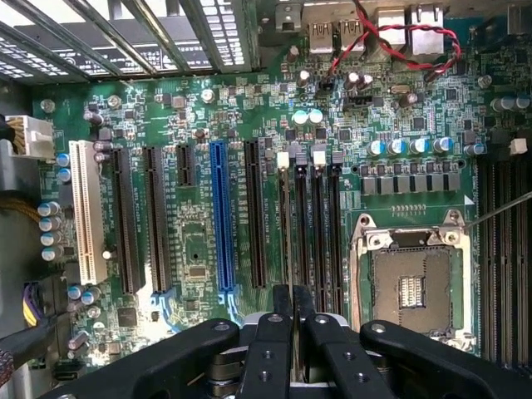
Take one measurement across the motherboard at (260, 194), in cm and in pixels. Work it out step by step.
Physical size ≈ 26.6 cm
Edges: (56, 202), (477, 186)
Apparent size = sqrt((477 - 56)^2 + (202 - 186)^2) = 421 px
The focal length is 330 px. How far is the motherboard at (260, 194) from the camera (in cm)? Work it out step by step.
Distance from the camera = focal length * physical size / apparent size = 330 * 26.6 / 421 = 20.9 cm
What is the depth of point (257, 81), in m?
0.203
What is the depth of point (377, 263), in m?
0.206
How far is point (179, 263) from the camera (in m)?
0.210
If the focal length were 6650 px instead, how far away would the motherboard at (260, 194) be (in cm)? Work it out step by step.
Distance from the camera = focal length * physical size / apparent size = 6650 * 26.6 / 421 = 420.2 cm
